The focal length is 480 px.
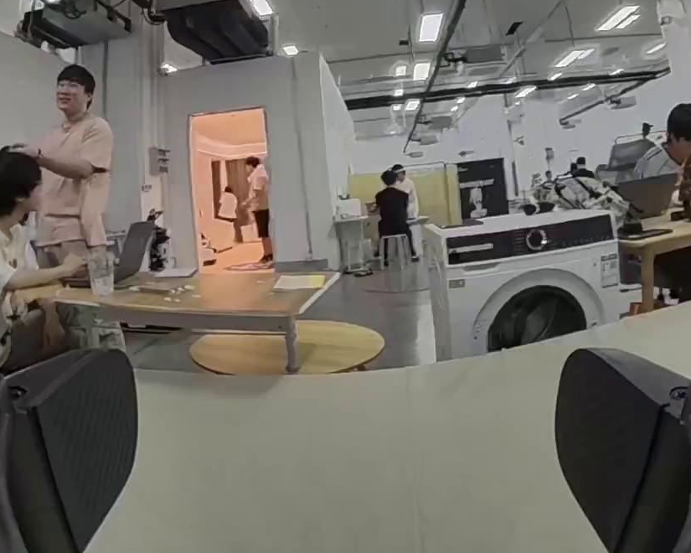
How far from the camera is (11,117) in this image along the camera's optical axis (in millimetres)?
4196

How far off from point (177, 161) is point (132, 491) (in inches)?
243.05

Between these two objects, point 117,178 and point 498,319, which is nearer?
point 498,319

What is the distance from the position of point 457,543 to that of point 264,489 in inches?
11.54

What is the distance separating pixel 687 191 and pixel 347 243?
16.968 ft

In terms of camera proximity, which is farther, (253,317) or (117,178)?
(117,178)

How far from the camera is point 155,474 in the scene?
0.710m

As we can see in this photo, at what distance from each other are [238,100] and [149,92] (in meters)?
1.247

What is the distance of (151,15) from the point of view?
4.958m

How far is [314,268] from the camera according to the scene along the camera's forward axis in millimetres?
6413

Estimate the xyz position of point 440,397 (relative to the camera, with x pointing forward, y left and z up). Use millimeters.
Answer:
(982, -194, -258)

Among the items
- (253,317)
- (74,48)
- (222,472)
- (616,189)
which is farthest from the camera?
(74,48)

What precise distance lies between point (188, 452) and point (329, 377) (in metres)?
0.456

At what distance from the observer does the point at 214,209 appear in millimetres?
6549

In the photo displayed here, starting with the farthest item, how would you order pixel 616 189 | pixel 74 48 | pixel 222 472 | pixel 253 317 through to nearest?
pixel 74 48 > pixel 616 189 > pixel 253 317 > pixel 222 472

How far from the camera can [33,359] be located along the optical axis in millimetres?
1562

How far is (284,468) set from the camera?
748 millimetres

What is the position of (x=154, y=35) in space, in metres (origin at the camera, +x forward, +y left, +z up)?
(5.652, 2.703, 3.198)

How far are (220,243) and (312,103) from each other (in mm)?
2350

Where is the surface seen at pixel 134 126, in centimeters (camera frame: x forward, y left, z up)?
(559.2, 276.6, 181.4)

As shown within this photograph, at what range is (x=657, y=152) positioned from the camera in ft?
6.810

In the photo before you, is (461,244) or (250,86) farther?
(250,86)

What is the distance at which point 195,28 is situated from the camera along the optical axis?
198.60 inches
